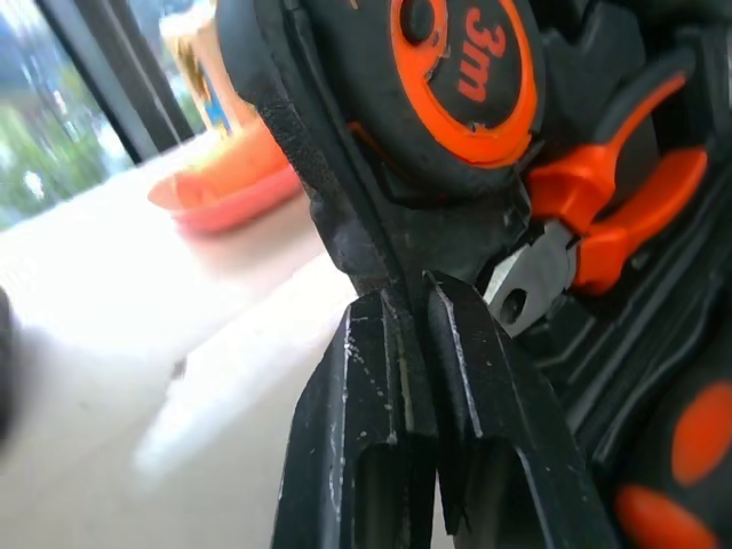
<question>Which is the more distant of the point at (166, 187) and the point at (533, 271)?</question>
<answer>The point at (166, 187).</answer>
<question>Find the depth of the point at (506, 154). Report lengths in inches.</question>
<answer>About 4.0 inches.</answer>
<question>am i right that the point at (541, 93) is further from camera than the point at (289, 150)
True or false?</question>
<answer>True.</answer>
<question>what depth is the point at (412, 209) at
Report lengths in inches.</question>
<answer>About 3.8 inches.</answer>
